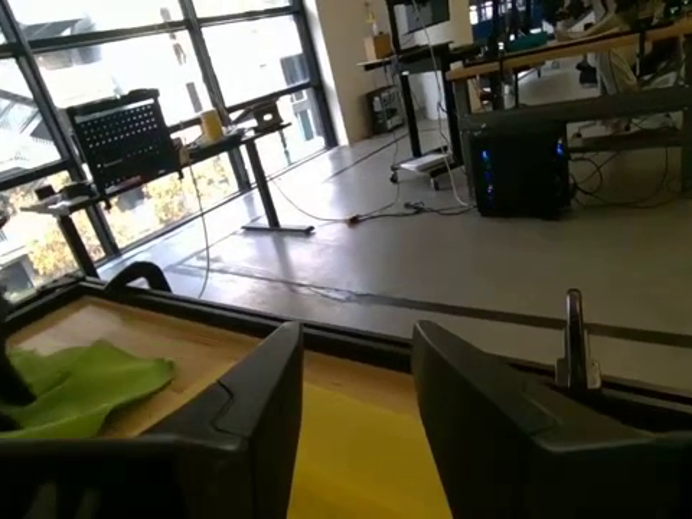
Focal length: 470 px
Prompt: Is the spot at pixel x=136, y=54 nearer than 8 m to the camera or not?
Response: yes

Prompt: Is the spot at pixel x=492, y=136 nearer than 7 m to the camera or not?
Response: yes

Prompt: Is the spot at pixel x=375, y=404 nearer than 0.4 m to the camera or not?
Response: yes

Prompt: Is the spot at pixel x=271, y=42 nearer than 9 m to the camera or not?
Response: yes

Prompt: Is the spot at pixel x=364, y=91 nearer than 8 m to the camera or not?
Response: yes

